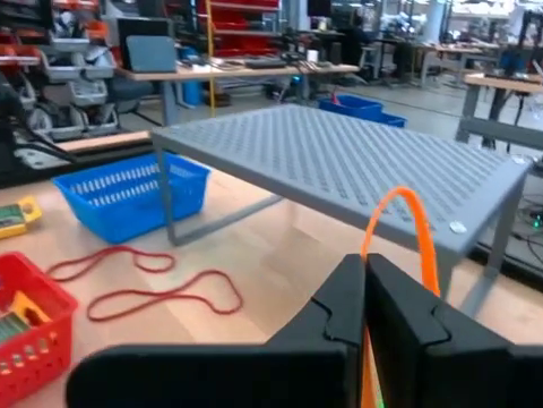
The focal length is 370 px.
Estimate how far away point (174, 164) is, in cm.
53.0
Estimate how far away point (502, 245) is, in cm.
40.1
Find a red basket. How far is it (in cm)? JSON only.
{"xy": [19, 366], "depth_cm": 23.8}
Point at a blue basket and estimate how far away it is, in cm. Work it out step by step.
Pixel: (353, 107)
Edge pixels: (320, 99), (381, 113)
Size in pixels = √((381 − 320)² + (113 − 99)²) = 63 px
Physical size ≈ 61.8 cm
Depth = focal length × physical size / size in pixels = 370 × 61.8 / 63 = 363.0 cm
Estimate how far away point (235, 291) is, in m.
0.360
